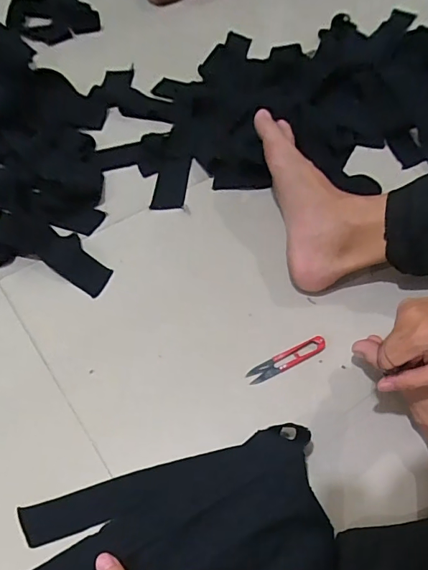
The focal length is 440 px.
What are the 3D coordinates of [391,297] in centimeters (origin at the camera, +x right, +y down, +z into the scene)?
(23.8, 2.2, 57.1)

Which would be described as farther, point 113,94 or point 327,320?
point 113,94

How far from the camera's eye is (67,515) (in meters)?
0.452

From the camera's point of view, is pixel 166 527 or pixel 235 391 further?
pixel 235 391

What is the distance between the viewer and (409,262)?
0.539m

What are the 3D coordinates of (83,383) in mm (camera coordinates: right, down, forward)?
(-155, 128, 544)

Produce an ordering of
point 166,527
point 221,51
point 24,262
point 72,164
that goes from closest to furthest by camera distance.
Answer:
point 166,527 < point 24,262 < point 72,164 < point 221,51

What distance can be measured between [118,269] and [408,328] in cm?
39.5

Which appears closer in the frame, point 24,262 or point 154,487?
point 154,487

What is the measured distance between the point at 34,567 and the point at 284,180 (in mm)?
531

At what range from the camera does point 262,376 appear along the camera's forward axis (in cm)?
52.4

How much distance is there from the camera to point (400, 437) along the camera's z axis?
0.463 m

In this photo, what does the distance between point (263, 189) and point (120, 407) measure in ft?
1.228

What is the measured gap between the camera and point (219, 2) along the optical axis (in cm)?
100.3

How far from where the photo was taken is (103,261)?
25.33 inches

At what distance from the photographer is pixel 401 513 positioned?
1.345ft

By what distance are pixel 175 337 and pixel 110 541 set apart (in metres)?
0.256

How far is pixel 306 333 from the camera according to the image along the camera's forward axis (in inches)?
21.87

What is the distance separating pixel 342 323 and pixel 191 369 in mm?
203

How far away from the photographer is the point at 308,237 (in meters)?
0.567

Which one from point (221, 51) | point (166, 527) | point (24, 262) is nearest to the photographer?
point (166, 527)

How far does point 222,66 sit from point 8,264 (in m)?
0.457

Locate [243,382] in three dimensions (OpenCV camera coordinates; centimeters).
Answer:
(3.7, 12.4, 52.3)
